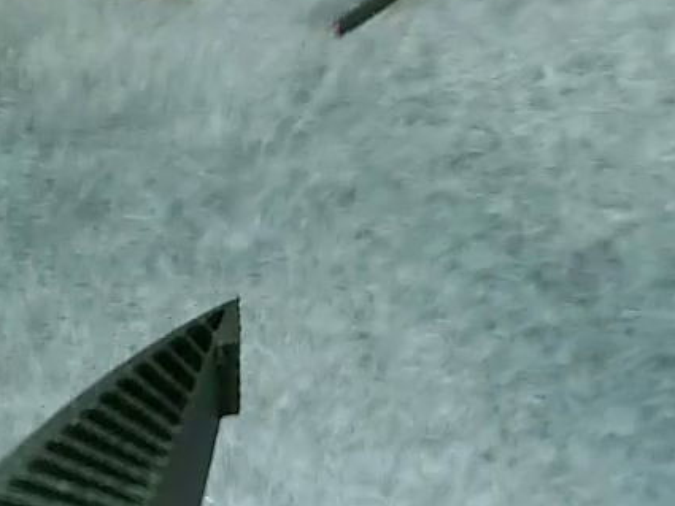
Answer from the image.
(1) farther from camera: the point at (127, 435) or the point at (475, 437)?
Options: the point at (127, 435) | the point at (475, 437)
Solution: the point at (475, 437)
(2) I want to know how far the point at (40, 254) is from the camera.
Options: 22.0 cm | 41.1 cm | 76.8 cm
Solution: 22.0 cm
(3) How far is the point at (296, 394) from me, looking through this camera?
Options: 78.3 cm | 20.6 cm | 10.6 cm | 40.2 cm
Solution: 20.6 cm
(4) If I'm looking through this camera, how far away is the point at (200, 35)?
Options: 8.7 cm | 13.6 cm | 33.7 cm | 21.4 cm
Solution: 21.4 cm
(5) Please tell me the depth of the point at (64, 200) as seen from the camera.
Options: 44.9 cm | 21.9 cm | 92.1 cm
Solution: 21.9 cm
(6) What is the depth value of the point at (205, 70)?
Options: 21.4 cm | 10.8 cm
Solution: 21.4 cm
(7) Now find how far the point at (127, 435) is from the point at (200, 35).
Options: 7.5 cm | 15.0 cm | 1.9 cm | 3.7 cm
Solution: 15.0 cm
(8) Let me check the distance from the point at (475, 437) to the point at (296, 394).
Options: 5.0 cm | 3.3 cm | 2.2 cm | 7.5 cm
Solution: 5.0 cm
